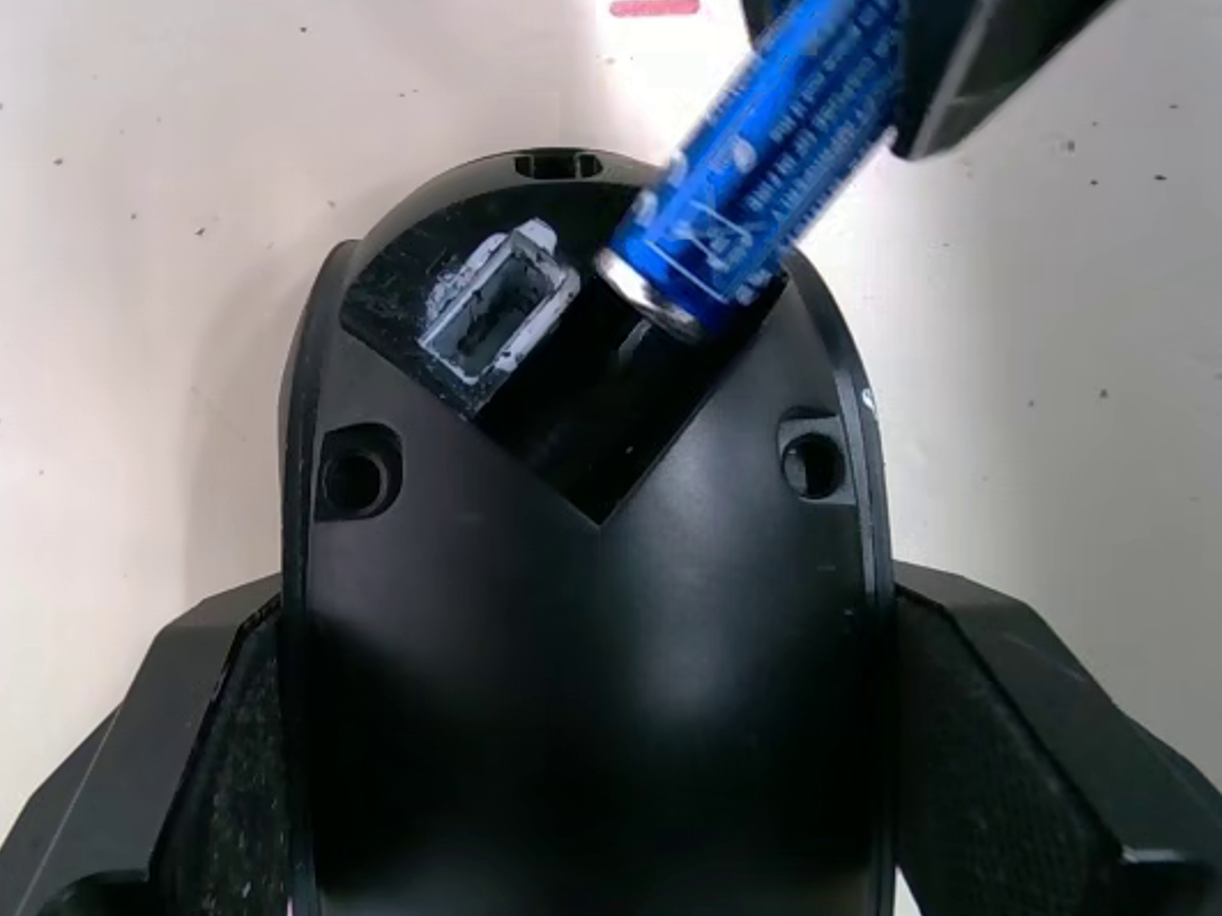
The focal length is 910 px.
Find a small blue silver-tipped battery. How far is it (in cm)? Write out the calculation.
Pixel: (698, 245)
Endpoints: (725, 92), (841, 183)
Span in the image = √((841 - 725)² + (183 - 92)²) = 147 px
Actual span ≈ 1.3 cm
Depth = focal length × actual span / span in the image = 910 × 1.3 / 147 = 8.0 cm
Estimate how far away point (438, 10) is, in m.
0.115
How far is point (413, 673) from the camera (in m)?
0.080
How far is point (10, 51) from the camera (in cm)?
11.5
